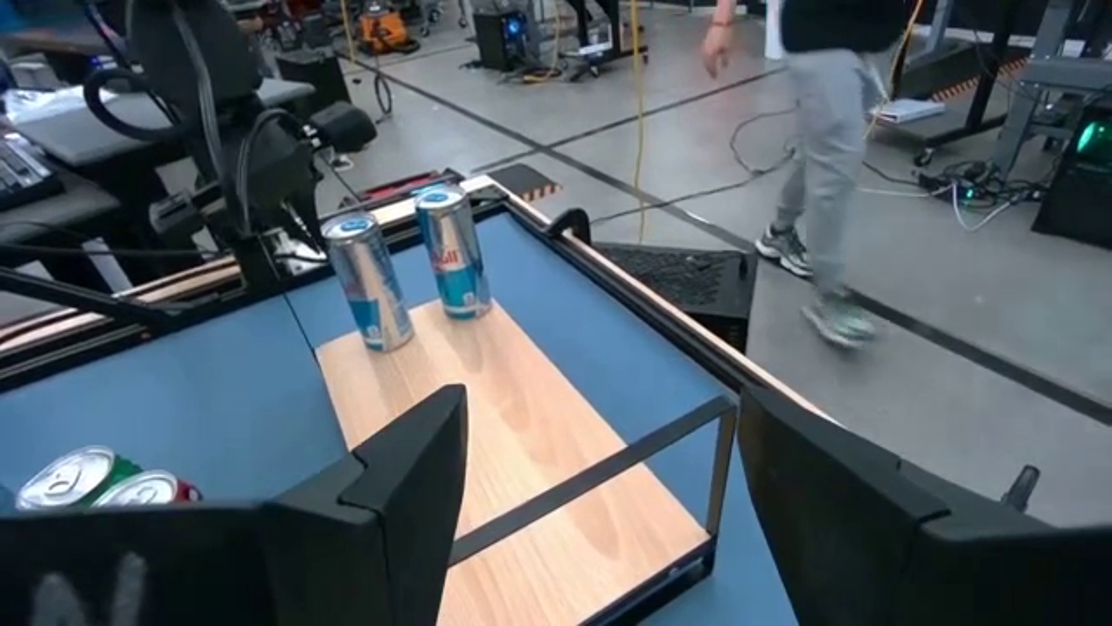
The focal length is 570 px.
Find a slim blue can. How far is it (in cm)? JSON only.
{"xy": [445, 219], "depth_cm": 54.4}
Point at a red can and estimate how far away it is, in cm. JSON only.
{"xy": [152, 487], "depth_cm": 36.5}
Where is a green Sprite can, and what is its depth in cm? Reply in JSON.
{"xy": [79, 477], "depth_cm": 37.6}
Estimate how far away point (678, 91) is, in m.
4.22
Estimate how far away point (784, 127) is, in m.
3.45
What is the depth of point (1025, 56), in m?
3.09
